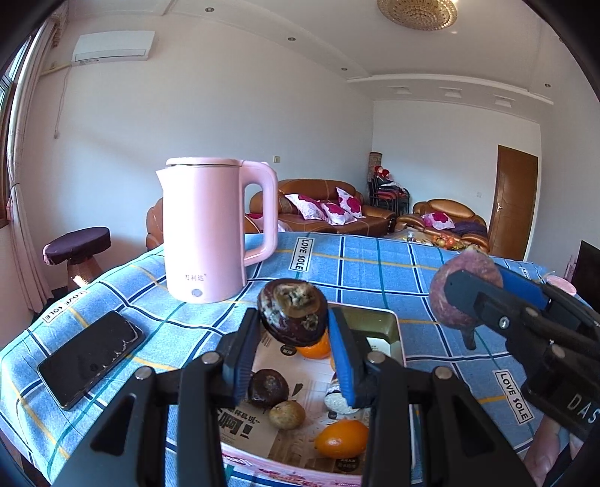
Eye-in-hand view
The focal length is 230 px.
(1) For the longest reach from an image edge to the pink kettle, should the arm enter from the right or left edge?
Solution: Right.
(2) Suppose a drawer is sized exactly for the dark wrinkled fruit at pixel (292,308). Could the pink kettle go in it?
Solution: No.
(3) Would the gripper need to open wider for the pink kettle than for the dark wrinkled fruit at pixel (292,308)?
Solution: Yes.
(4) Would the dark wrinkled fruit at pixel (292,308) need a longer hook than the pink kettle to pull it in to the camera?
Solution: No.
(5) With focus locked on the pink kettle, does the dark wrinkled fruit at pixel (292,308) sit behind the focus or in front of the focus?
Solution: In front of the focus.
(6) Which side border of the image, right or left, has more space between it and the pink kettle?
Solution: Right.
